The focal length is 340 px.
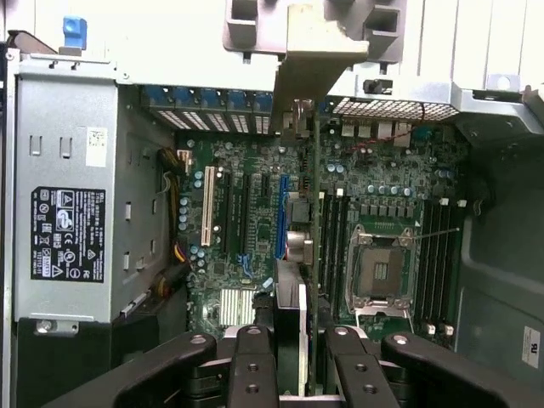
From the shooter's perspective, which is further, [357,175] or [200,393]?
[357,175]

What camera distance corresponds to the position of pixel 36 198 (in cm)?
22.4

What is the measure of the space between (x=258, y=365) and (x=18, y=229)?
22.1cm

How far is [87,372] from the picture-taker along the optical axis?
233mm

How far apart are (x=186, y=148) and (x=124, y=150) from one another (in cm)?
13.2

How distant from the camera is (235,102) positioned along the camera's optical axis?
10.00 inches

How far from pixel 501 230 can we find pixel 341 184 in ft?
0.531

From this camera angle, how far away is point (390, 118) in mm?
335

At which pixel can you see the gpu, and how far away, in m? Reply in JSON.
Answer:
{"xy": [295, 315], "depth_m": 0.121}

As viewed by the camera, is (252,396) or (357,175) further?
(357,175)

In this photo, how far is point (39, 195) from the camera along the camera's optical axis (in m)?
0.224

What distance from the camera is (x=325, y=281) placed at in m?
0.377

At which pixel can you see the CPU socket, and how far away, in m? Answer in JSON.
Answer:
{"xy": [377, 272], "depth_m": 0.378}

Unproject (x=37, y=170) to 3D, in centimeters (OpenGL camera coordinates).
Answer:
(-15.8, 2.6, -22.4)

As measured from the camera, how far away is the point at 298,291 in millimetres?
129

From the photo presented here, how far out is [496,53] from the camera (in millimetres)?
390

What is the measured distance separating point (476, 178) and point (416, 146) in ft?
0.234

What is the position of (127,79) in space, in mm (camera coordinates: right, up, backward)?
(-94, 84, -218)

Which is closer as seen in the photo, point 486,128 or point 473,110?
point 473,110
